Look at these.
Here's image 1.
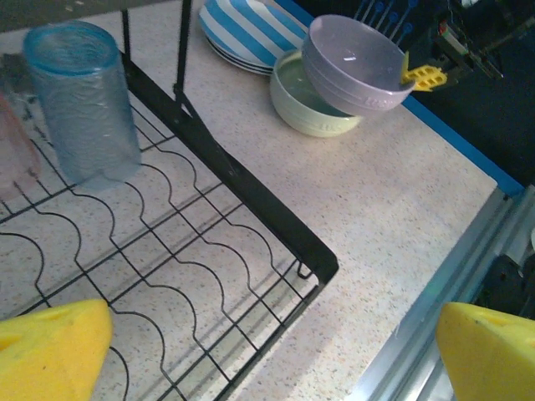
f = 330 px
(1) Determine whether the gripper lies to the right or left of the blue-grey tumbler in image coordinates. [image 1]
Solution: Right.
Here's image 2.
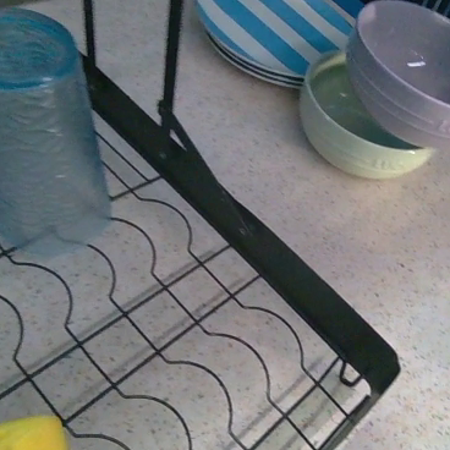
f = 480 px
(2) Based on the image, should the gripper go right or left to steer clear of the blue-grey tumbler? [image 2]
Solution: Right.
